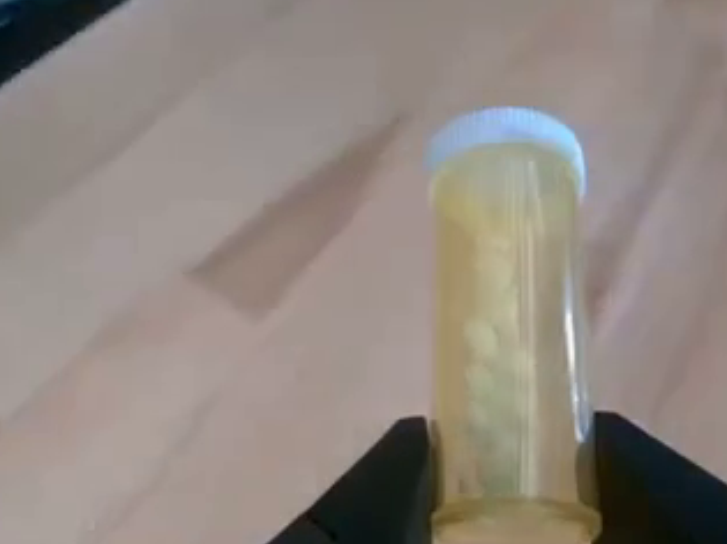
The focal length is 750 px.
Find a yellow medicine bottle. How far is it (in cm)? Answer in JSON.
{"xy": [504, 328], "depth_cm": 10.2}
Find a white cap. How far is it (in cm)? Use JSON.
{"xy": [504, 137], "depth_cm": 11.7}
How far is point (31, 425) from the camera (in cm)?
21.1
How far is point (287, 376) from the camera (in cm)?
23.4
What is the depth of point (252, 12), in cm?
31.3
